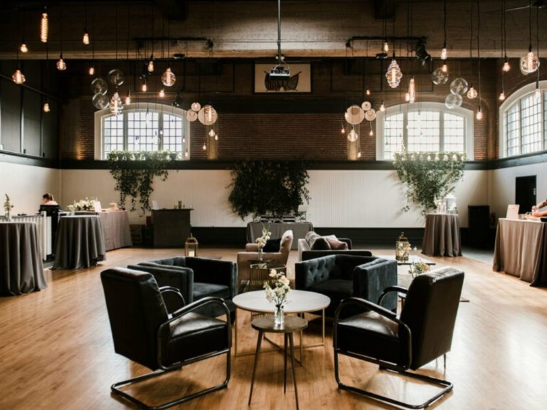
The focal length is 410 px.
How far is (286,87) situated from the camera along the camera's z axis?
6.42 m

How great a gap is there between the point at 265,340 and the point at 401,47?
6.66 meters

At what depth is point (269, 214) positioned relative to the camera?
11995 mm

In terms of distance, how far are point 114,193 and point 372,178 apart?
25.7ft

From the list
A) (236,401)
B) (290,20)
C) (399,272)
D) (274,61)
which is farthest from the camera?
(274,61)

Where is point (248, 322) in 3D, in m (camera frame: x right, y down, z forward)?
(-0.28, 1.32, 4.63)

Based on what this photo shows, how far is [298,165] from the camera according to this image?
1216cm

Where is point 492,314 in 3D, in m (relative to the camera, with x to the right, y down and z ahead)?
(2.59, 1.29, 4.84)

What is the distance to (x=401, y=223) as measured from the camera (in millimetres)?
12276

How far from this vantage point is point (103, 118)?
12625mm

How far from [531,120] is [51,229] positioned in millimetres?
11698

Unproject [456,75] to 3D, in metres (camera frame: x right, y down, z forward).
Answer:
(5.42, -3.83, 12.10)

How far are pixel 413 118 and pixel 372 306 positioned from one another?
10.7 metres

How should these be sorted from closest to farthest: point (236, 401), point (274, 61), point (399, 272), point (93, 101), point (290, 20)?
point (236, 401) < point (93, 101) < point (399, 272) < point (290, 20) < point (274, 61)

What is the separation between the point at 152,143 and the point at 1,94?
401 centimetres

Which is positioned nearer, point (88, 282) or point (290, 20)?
point (88, 282)

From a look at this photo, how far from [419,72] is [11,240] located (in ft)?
36.4

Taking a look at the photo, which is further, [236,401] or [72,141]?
[72,141]

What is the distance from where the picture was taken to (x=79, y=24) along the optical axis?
8.19 metres

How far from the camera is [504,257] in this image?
740 centimetres

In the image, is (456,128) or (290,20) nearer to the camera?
(290,20)

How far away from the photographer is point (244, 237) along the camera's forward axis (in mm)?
12388

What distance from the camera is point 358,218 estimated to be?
40.5ft
